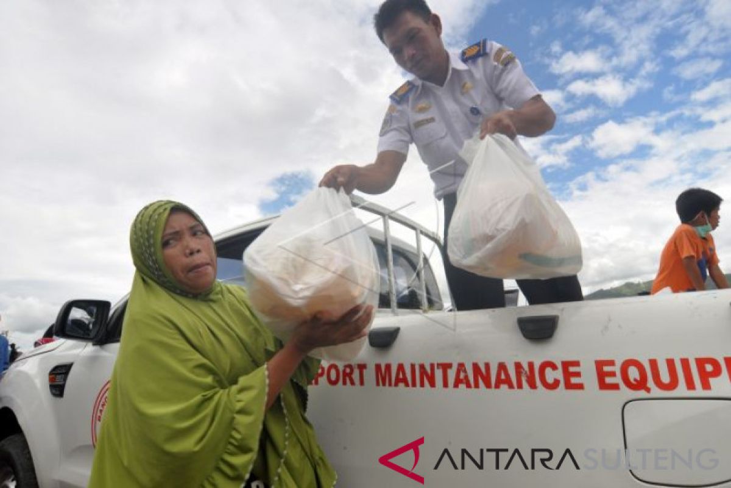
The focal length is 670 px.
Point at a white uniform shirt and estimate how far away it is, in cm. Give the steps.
Position in the image: (454, 110)
Opposite edges: (404, 154), (514, 57)
Size in pixels = sqrt((514 - 404)^2 + (154 - 57)^2) = 147 px
Real size: about 42.0 cm
Distance = focal length * real size / size in pixels = 670 * 42.0 / 147 = 191.4 cm
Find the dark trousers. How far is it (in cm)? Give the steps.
Position in the image: (493, 287)
Opposite edges: (444, 261), (580, 300)
Size in pixels = sqrt((580 - 444)^2 + (300 - 261)^2) = 141 px
Real size: about 38.0 cm
Distance = focal length * real size / size in pixels = 670 * 38.0 / 141 = 180.6 cm
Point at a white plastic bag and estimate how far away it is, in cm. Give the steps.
Position in the image: (312, 268)
Opposite edges: (310, 354), (329, 189)
Size in pixels = sqrt((329 - 310)^2 + (354 - 189)^2) = 166 px
Real size: about 34.4 cm
Distance = focal length * real size / size in pixels = 670 * 34.4 / 166 = 138.8 cm
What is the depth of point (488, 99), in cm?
192.1
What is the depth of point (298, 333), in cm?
139.8
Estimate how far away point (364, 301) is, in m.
1.396
